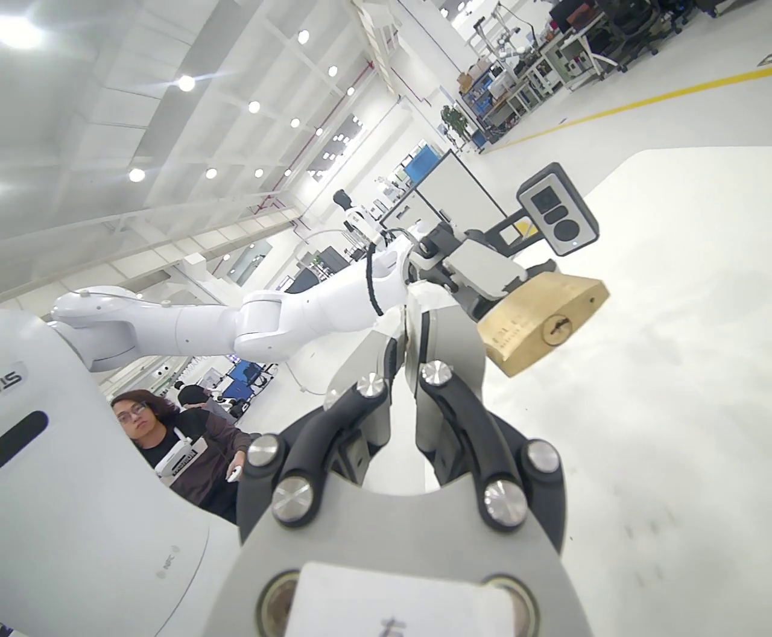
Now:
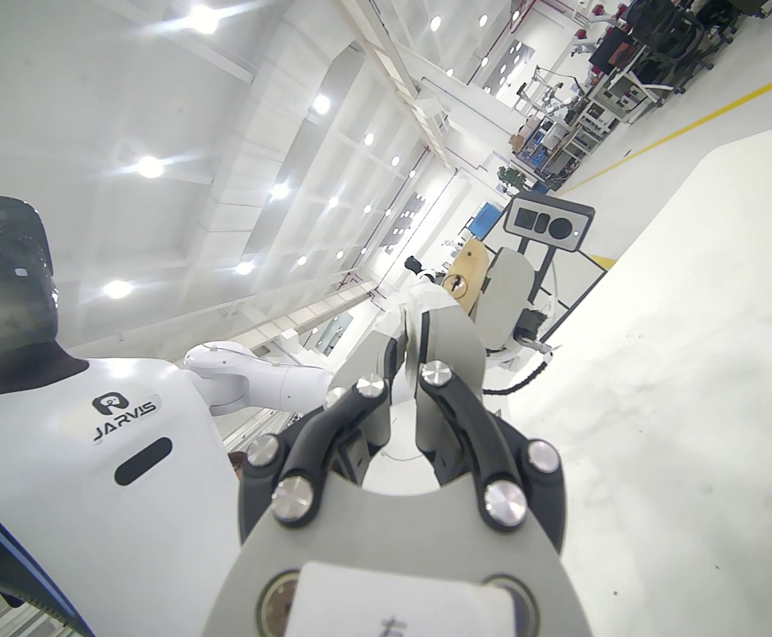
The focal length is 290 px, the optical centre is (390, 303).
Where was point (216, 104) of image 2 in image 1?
out of view
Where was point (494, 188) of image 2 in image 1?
[436, 128]
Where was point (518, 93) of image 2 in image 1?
[475, 26]
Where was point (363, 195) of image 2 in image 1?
[291, 106]
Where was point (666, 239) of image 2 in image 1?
hidden
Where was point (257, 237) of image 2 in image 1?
[154, 137]
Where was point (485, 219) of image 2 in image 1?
[422, 163]
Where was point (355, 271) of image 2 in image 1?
[277, 194]
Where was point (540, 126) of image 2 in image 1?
[490, 70]
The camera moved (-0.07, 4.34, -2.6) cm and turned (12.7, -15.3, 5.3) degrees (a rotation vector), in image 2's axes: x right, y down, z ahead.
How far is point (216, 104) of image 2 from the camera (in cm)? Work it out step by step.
Match in image 1: out of view, so can't triangulate
Depth by eye ~ 276.6 cm
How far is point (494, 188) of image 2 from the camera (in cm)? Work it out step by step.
Match in image 1: (436, 128)
Lens distortion: small
With the camera's turn undone = (436, 128) rotated by (-12.7, 15.3, -5.3) degrees = (498, 191)
Shift in x = 498 - 494 = 4 px, too small to triangulate
Depth by eye ~ 624.6 cm
